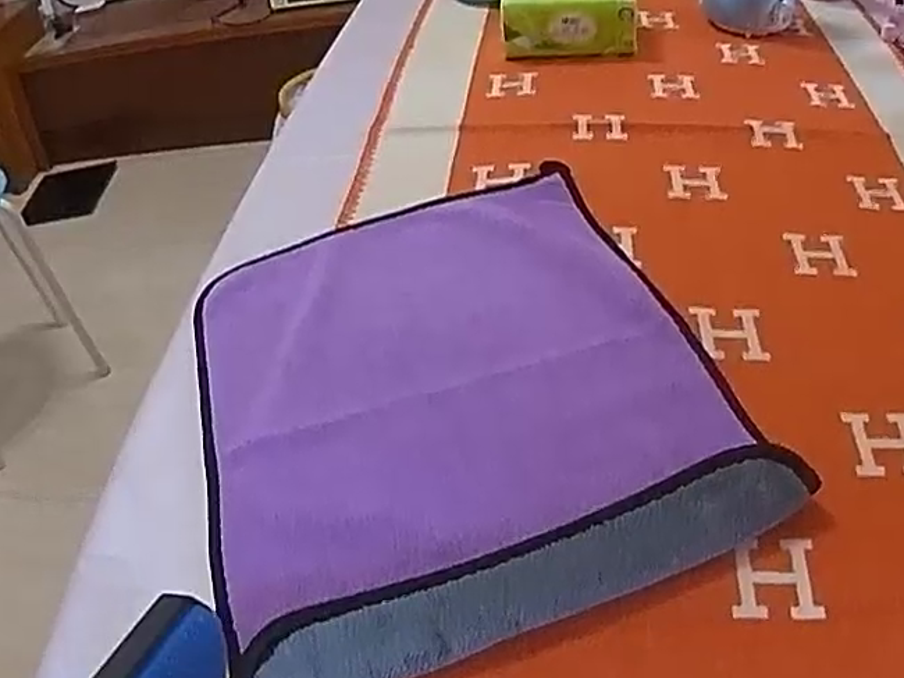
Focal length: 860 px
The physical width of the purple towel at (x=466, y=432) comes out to 293 millimetres.
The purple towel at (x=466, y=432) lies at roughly 459 millimetres from the camera.
